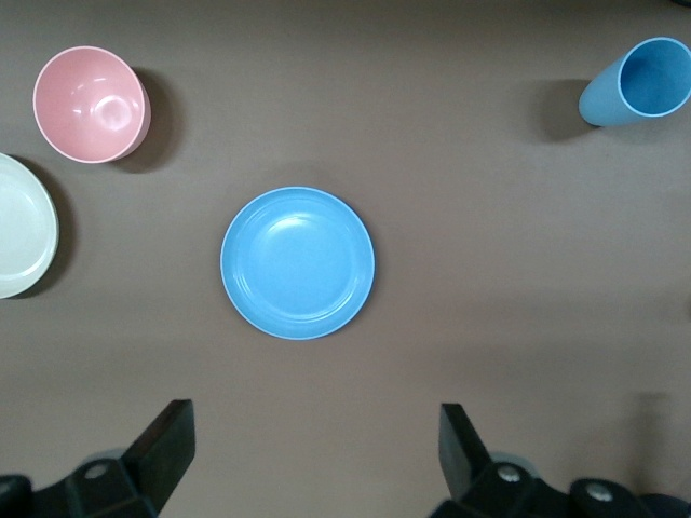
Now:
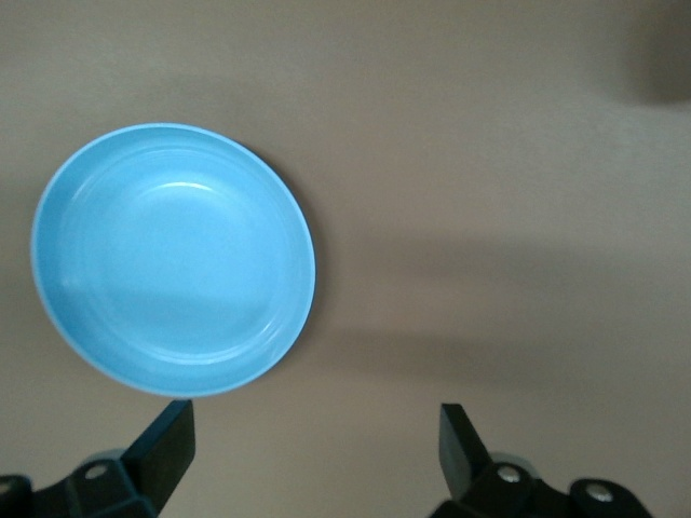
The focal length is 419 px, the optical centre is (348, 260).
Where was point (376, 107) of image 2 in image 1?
[396, 164]
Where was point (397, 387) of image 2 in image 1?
[429, 325]
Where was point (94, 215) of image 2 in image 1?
[249, 241]
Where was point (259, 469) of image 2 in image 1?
[350, 389]
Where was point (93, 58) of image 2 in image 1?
[245, 159]
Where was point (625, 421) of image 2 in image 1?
[576, 333]
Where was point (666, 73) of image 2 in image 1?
[552, 126]
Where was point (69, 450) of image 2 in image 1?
[235, 387]
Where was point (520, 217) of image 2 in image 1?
[486, 214]
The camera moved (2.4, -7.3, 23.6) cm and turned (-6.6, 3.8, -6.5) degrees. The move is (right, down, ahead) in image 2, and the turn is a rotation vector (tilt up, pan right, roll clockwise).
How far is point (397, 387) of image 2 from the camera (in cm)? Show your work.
Match in image 1: (429, 325)
Lens distortion: small
Corrected for the turn = (429, 325) rotated by (6.6, -3.8, 6.5) degrees = (395, 283)
Shift in y = 283 - 387 = -104 px
Pixels from centre = 283 - 260 = 23 px
Depth = (focal length * move down - pixels from centre * move ahead) / shift = (419 * (-7.3) - 23 * 23.6) / (-104) = (-3058.7 - 542.8) / (-104) = -3601.5 / (-104) = 34.6 cm
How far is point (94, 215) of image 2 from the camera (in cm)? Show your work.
Match in image 1: (249, 241)
Lens distortion: small
Corrected for the turn = (249, 241) rotated by (6.6, -3.8, 6.5) degrees = (223, 178)
Shift in x = 223 - 94 = 129 px
Pixels from centre = 223 - 348 = -125 px
Depth = (focal length * move right - pixels from centre * move ahead) / shift = (419 * 2.4 - (-125) * 23.6) / 129 = (1005.6 - (-2950)) / 129 = 3955.6 / 129 = 30.7 cm
